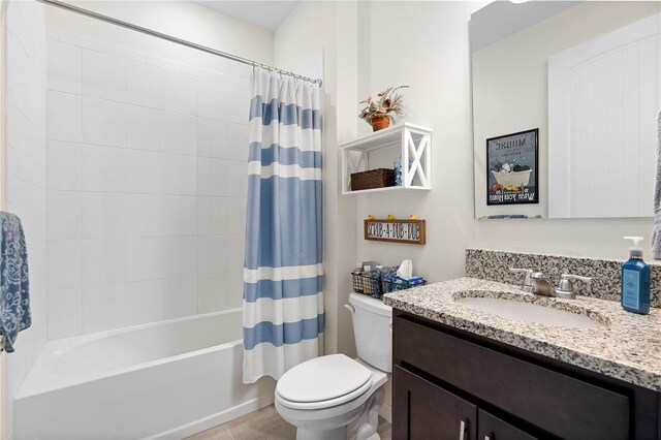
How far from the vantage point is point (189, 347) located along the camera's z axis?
2.31 meters

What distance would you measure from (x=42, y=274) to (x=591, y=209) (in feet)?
8.66

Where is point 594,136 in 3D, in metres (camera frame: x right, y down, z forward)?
(0.89, -0.28, 1.07)

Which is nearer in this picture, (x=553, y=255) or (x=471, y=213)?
(x=553, y=255)

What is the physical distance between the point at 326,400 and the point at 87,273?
67.8 inches

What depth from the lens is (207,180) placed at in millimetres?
2408

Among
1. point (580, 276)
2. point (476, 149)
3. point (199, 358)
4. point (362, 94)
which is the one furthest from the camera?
point (362, 94)

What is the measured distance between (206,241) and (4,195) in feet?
4.12

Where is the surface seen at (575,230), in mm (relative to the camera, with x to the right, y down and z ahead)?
(873, 39, 1121)

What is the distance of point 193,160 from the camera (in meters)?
2.36

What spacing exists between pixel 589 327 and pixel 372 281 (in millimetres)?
926

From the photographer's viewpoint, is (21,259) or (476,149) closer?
(21,259)

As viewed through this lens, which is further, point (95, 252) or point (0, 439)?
point (95, 252)

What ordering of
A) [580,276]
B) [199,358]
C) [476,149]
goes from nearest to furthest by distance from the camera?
[580,276], [476,149], [199,358]

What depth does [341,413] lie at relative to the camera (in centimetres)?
127

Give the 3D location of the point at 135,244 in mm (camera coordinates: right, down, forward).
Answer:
(-1327, 165, 2146)

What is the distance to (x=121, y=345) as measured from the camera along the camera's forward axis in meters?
2.04

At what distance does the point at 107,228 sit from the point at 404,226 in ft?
6.19

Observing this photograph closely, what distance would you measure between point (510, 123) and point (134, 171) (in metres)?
2.24

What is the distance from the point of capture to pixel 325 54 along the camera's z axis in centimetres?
206

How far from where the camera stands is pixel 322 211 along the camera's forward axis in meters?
2.04

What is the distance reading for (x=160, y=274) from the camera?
87.6 inches

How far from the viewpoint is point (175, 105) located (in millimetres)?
2285
